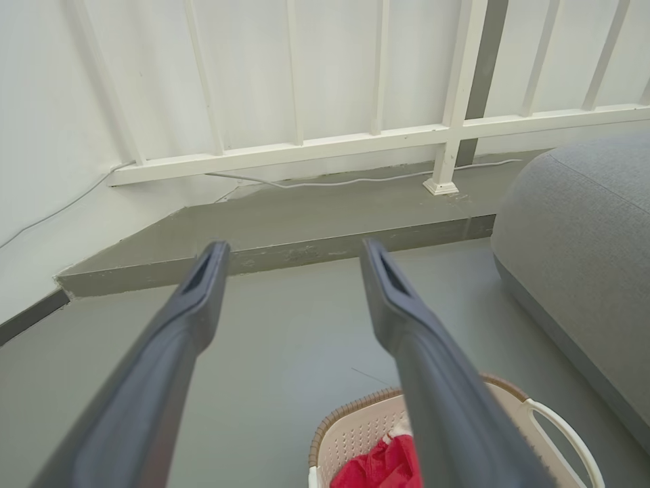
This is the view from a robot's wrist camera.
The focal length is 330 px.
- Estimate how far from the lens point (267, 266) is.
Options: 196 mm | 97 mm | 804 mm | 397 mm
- 804 mm
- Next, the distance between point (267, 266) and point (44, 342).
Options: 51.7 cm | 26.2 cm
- 51.7 cm
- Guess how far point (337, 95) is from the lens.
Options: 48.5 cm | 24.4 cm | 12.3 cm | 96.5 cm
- 96.5 cm
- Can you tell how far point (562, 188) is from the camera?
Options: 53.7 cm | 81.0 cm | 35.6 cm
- 53.7 cm
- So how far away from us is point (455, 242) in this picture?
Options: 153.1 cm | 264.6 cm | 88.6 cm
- 88.6 cm
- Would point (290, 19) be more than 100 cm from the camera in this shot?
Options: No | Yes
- No
